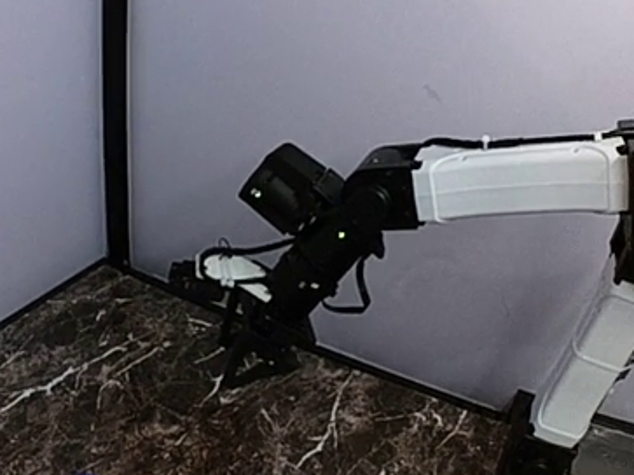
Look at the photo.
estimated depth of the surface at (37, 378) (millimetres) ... 735
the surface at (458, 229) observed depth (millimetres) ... 781
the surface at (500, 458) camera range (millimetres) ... 721
